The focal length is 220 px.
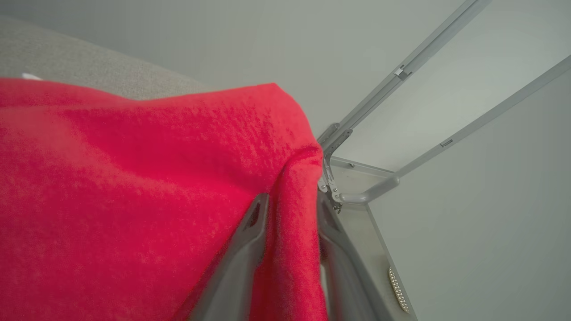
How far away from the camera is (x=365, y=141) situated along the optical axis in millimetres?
858

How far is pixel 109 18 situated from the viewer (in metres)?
0.402

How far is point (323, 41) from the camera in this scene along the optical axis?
54.4cm

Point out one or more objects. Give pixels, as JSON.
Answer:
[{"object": "garment", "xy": [133, 179]}]

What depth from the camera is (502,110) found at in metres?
0.581

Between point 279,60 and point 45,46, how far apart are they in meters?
0.459

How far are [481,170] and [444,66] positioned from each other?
0.320m

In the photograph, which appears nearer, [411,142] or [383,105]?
[383,105]

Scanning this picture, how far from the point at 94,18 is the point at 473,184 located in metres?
0.953

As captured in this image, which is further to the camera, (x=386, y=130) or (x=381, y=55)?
(x=386, y=130)

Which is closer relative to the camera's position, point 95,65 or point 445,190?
point 95,65

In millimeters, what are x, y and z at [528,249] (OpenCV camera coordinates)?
(547, 159, 465)

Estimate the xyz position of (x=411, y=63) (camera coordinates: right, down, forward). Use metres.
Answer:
(0.368, -0.336, 0.630)

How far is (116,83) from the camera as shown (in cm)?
20.7

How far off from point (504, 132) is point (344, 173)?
1.634 feet

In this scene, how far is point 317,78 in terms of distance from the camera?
0.622m

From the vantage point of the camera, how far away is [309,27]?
0.508m

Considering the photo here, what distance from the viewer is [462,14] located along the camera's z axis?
1.755 ft
